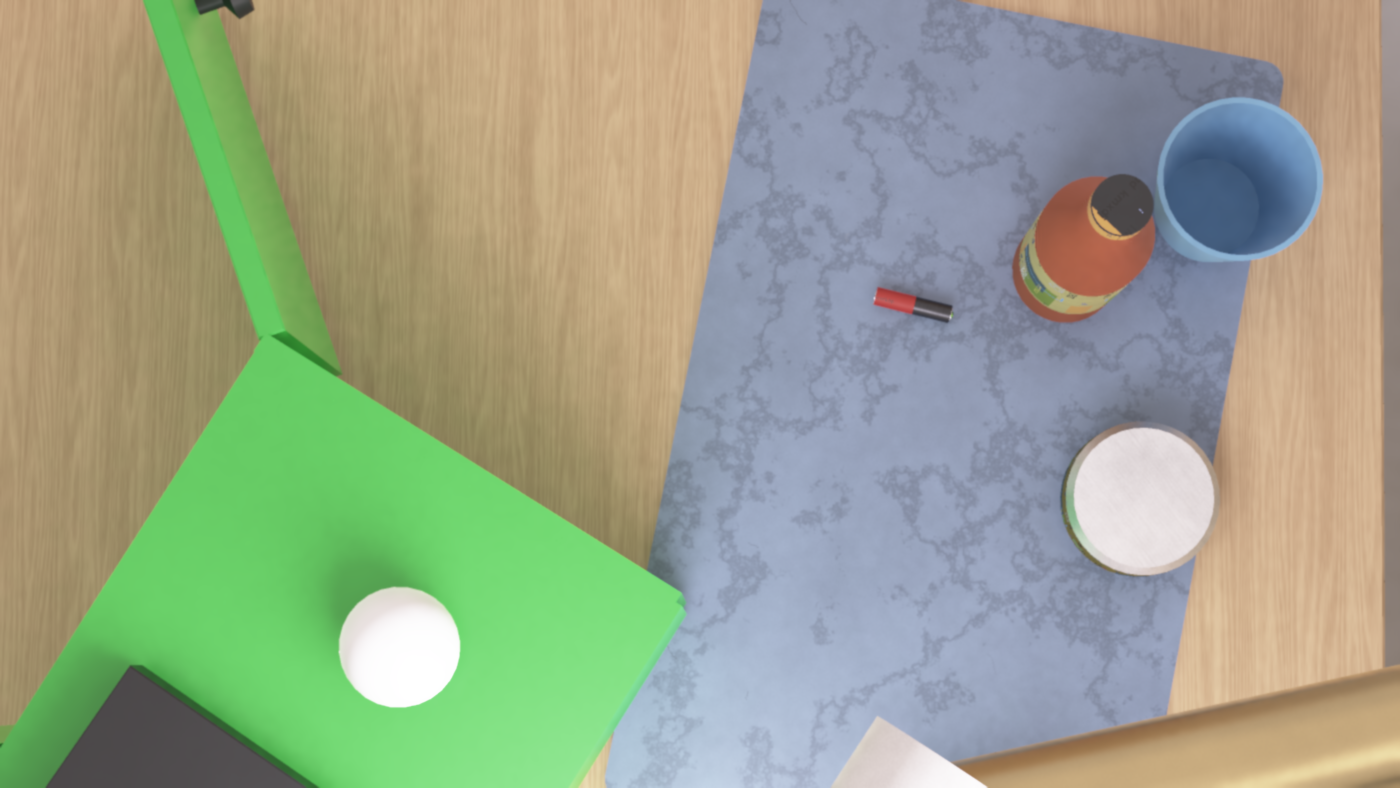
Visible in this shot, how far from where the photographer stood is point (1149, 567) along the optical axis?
5.106 feet

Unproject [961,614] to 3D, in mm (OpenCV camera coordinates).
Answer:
(147, 124, 1589)

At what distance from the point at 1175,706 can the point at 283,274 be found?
0.549m

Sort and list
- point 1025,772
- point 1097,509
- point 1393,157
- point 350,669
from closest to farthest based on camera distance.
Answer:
1. point 1025,772
2. point 350,669
3. point 1097,509
4. point 1393,157

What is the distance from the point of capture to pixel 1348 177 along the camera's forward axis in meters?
1.614

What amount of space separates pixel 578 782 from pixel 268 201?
0.353 m

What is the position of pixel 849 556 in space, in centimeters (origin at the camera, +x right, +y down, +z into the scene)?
(8.4, 9.1, 159.3)

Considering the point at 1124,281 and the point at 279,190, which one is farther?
the point at 279,190

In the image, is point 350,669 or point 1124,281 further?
point 1124,281

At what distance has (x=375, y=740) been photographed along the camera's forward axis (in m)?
1.370

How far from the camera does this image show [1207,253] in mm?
1510

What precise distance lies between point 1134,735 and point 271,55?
2.299 ft

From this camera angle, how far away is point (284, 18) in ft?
5.337

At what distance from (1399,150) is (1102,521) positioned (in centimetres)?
102.7

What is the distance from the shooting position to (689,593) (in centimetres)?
159.1

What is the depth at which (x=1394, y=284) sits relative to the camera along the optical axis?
2.456m

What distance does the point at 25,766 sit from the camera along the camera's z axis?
53.94 inches
